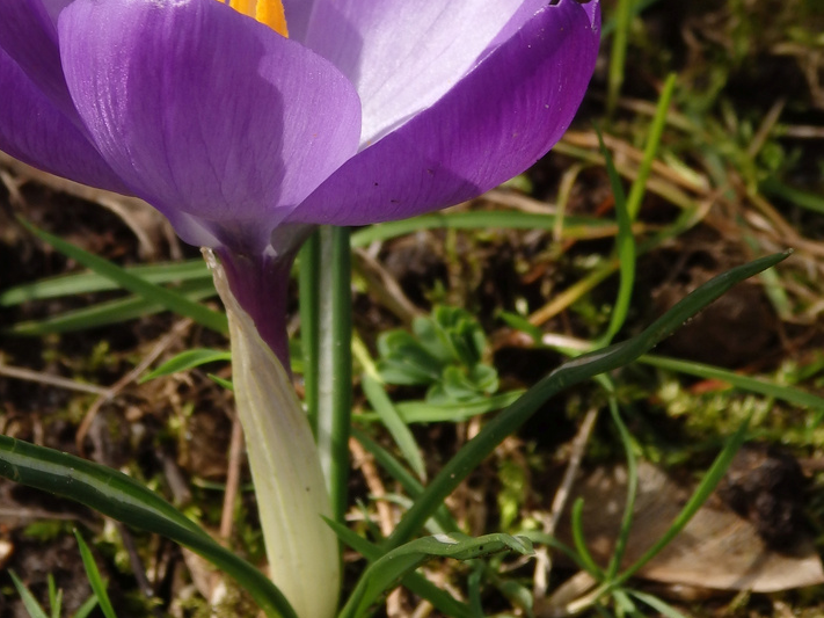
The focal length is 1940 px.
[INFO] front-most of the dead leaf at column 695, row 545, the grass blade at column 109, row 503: The grass blade
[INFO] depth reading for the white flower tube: 16.6 cm
